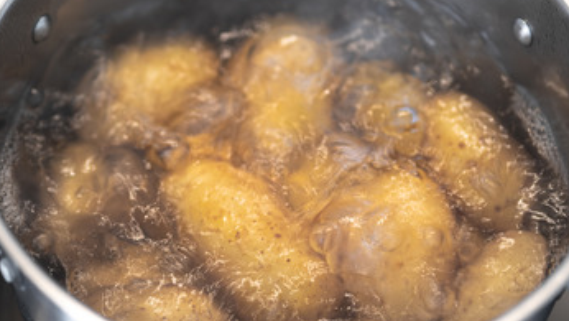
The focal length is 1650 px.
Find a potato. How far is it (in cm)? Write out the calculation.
Pixel: (250, 244)
Endpoints: (181, 167), (318, 320)
Apparent size = √((318 − 181)² + (320 − 167)²) = 205 px
True size ≈ 7.9 cm
Distance = focal length × true size ÷ apparent size = 1650 × 7.9 ÷ 205 = 63.6 cm
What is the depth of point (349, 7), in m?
0.719
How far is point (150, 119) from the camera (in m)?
0.696
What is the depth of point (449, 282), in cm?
62.9
